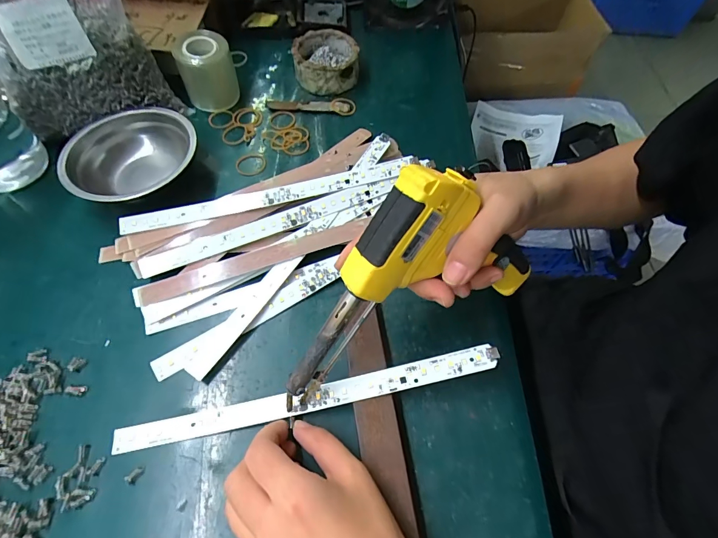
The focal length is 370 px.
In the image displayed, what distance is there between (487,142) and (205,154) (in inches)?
28.75

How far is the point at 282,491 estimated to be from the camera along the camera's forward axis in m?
0.195

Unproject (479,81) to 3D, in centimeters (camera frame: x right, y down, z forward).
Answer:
(34.2, -53.3, 105.0)

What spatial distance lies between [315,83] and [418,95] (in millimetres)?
131

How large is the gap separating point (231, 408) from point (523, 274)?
246 mm

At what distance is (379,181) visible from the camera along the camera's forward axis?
1.164ft

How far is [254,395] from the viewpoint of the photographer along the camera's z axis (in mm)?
288

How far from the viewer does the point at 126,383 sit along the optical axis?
294mm

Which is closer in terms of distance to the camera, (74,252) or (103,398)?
(103,398)

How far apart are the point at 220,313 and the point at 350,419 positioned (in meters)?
0.143

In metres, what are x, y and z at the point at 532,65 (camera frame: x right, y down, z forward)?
(0.508, -0.599, 1.085)

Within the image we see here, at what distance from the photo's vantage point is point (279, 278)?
12.95 inches

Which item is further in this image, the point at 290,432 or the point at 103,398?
the point at 103,398

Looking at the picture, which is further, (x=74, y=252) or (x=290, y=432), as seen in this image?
(x=74, y=252)

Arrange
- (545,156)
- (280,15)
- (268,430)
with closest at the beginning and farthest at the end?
1. (268,430)
2. (280,15)
3. (545,156)

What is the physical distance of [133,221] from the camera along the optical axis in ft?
1.152

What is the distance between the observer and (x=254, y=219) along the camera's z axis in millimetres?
352

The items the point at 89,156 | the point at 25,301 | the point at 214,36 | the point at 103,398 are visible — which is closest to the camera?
the point at 103,398

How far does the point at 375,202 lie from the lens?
35.6 centimetres

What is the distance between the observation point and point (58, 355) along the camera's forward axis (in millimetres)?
303

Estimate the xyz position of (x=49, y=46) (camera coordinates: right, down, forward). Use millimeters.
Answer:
(-294, -211, 351)

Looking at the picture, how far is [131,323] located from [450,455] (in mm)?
282

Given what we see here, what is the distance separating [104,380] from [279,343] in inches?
5.56
